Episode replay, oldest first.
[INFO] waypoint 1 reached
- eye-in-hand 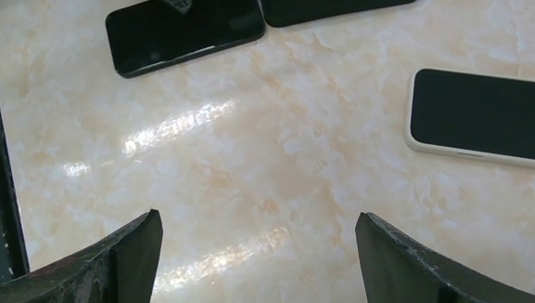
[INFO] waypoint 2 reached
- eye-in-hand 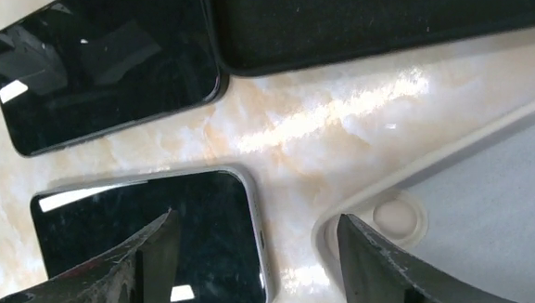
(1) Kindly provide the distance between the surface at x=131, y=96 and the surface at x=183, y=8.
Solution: 1.9 inches
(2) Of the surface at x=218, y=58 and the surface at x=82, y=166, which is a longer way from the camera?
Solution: the surface at x=82, y=166
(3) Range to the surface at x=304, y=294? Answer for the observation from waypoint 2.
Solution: 7.0 inches
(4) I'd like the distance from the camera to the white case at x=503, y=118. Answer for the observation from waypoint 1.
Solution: 12.9 inches
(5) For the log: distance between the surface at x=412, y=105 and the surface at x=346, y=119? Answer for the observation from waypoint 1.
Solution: 2.2 inches
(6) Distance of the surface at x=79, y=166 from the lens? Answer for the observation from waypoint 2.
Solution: 8.9 inches
